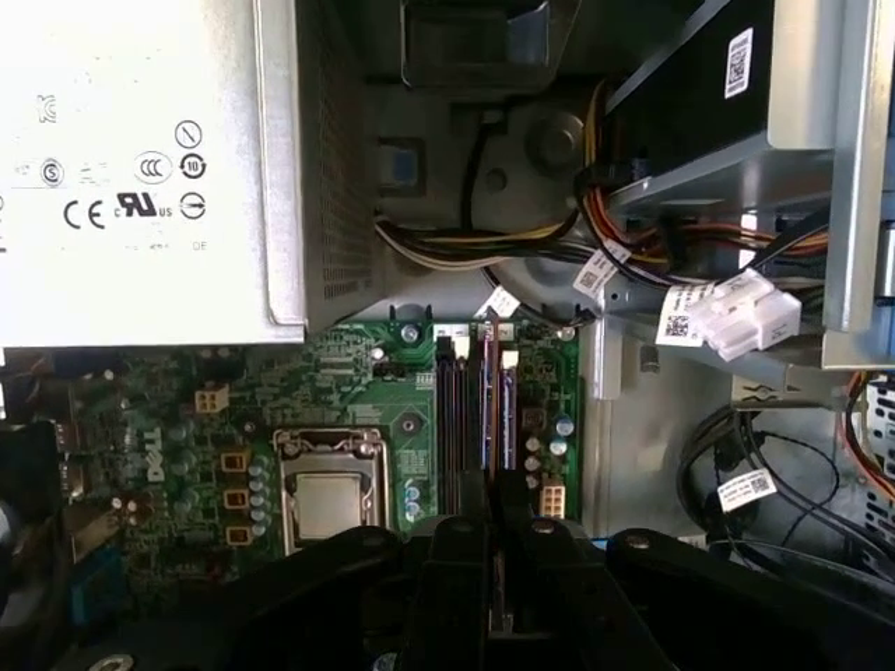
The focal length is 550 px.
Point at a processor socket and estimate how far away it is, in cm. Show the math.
Pixel: (333, 469)
Opposite edges: (283, 491), (388, 481)
Size in pixels = sqrt((388 - 283)^2 + (491 - 481)^2) = 105 px
Actual size: about 4.9 cm
Distance = focal length * actual size / size in pixels = 550 * 4.9 / 105 = 25.7 cm
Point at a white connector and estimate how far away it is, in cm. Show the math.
Pixel: (747, 315)
Opposite edges: (728, 281), (765, 348)
Size in pixels = sqrt((765 - 728)^2 + (348 - 281)^2) = 77 px
Actual size: about 2.0 cm
Distance = focal length * actual size / size in pixels = 550 * 2.0 / 77 = 14.3 cm
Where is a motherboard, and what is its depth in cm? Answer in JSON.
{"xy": [221, 457], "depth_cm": 25.8}
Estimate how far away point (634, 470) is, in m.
0.285
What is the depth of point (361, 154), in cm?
20.9
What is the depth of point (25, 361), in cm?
21.8
